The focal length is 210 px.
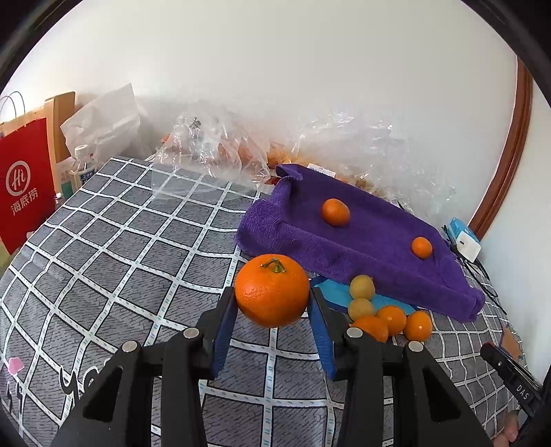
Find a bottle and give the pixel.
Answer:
(81, 169)

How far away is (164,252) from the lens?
17.8cm

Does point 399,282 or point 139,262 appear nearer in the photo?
point 139,262

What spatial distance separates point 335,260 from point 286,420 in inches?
5.84

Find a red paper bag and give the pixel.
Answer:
(24,179)

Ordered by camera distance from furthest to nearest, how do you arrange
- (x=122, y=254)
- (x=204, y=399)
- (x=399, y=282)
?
(x=399, y=282)
(x=122, y=254)
(x=204, y=399)

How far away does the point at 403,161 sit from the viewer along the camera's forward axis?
0.412m

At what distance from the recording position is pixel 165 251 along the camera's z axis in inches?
7.01

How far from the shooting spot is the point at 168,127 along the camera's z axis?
447mm

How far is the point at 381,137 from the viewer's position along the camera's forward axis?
0.402 meters

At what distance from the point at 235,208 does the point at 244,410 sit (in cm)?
21.8

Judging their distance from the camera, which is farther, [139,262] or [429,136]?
[429,136]

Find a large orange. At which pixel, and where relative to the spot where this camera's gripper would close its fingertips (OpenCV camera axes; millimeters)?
(272, 291), offset (0, -10, -31)

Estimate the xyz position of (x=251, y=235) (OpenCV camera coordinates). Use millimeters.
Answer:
(-20, -3, 201)

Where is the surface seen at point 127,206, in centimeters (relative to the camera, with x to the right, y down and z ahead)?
(-17.2, -3.9, 20.8)

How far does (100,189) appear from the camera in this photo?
21.3cm

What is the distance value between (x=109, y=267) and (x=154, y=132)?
476mm

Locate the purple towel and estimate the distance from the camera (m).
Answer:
(362, 241), 0.279 m

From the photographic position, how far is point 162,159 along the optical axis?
26.4 cm

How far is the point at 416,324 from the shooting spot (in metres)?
0.162

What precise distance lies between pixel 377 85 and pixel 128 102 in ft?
1.831
